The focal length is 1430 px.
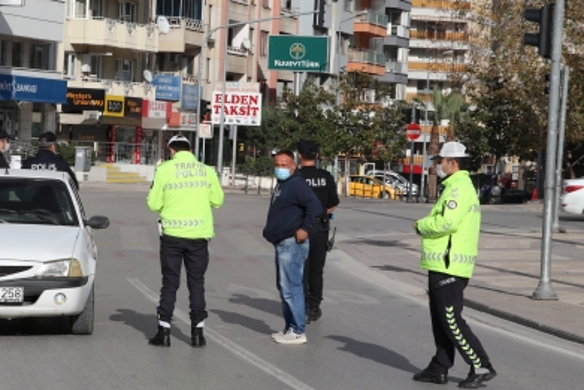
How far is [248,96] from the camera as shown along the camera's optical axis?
53531 millimetres

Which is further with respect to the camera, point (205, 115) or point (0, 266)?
point (205, 115)

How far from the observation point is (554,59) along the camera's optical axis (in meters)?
17.3

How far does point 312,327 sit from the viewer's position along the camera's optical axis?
14221 mm

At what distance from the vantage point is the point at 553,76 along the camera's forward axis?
17.3 metres

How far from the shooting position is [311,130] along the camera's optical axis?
70.8 m

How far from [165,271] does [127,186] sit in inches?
1851

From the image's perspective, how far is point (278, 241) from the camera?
12801mm

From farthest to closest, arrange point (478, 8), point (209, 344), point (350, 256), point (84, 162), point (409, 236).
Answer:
point (84, 162) > point (478, 8) > point (409, 236) > point (350, 256) > point (209, 344)

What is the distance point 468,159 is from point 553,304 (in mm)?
6758

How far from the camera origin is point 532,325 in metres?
15.1

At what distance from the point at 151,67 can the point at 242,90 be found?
819 inches

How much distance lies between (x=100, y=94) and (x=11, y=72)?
5882mm

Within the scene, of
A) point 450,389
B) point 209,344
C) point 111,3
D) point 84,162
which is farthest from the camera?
point 111,3

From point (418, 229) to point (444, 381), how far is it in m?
1.20

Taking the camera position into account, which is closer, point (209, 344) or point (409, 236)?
point (209, 344)

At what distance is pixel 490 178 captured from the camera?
3065 inches

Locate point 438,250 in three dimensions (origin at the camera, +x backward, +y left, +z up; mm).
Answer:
(-10355, -1056, -399)

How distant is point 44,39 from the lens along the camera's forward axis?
2485 inches

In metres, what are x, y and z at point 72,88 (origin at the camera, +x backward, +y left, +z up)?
(-66.31, 10.24, 4.95)

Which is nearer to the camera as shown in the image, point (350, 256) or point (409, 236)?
point (350, 256)

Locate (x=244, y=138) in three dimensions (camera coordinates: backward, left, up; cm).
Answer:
(-7820, 262, 311)

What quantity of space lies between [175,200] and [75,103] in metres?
55.1
